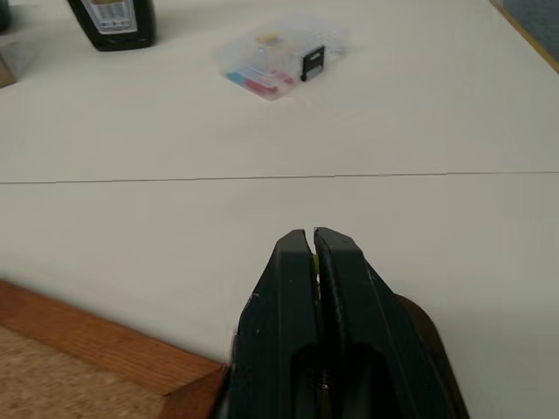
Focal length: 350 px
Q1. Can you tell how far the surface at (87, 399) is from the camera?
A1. Approx. 13.9 centimeters

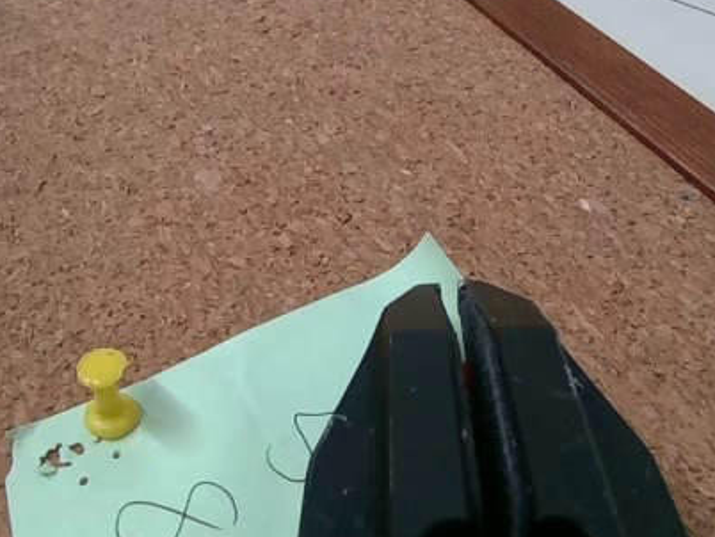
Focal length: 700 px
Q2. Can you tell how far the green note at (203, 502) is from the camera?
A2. Approx. 9.8 centimeters

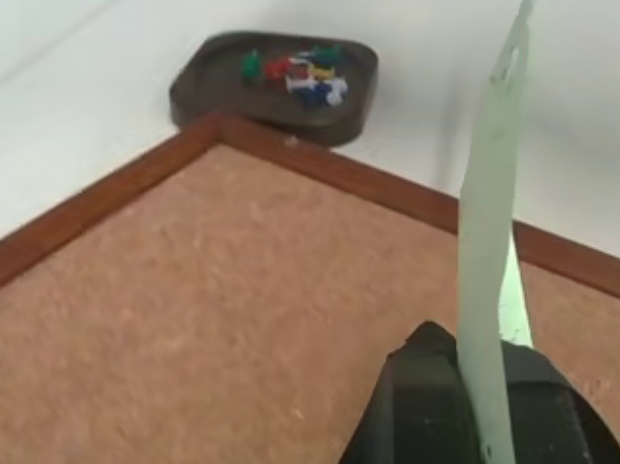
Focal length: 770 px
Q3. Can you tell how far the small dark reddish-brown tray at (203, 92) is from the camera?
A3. Approx. 36.5 centimeters

